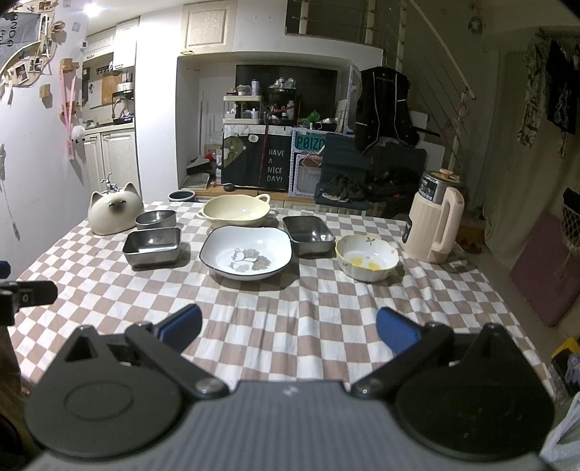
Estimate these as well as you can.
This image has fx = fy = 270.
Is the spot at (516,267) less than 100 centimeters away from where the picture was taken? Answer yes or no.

No

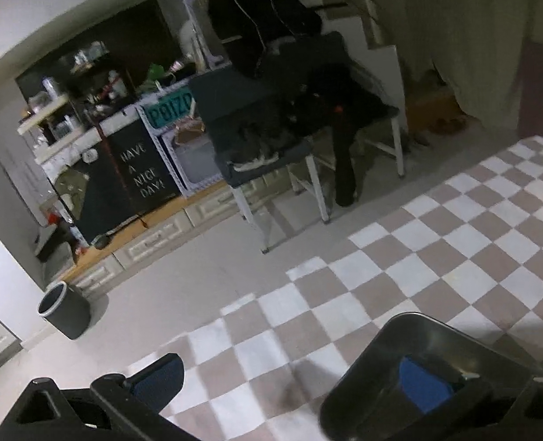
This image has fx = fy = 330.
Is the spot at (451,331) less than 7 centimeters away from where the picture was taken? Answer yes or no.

No

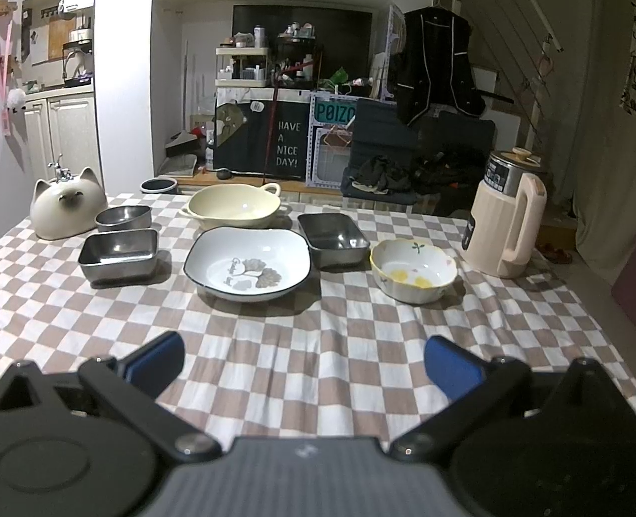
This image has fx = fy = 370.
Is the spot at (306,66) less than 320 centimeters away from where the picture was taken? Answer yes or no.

Yes

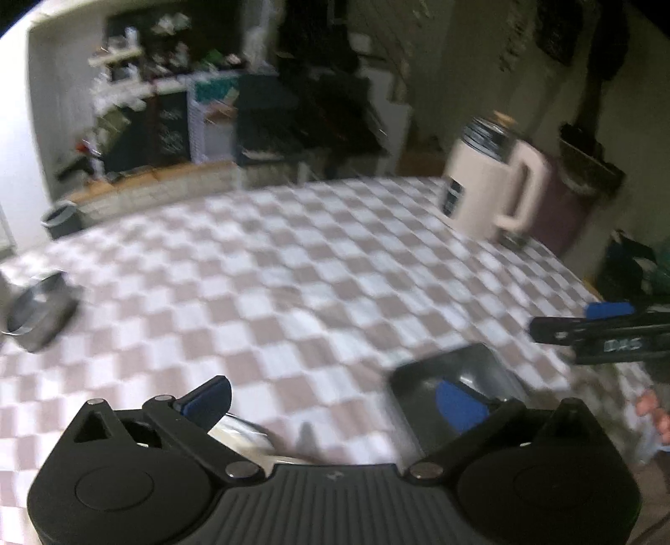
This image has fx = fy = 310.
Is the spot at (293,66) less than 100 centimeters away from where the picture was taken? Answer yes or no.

No

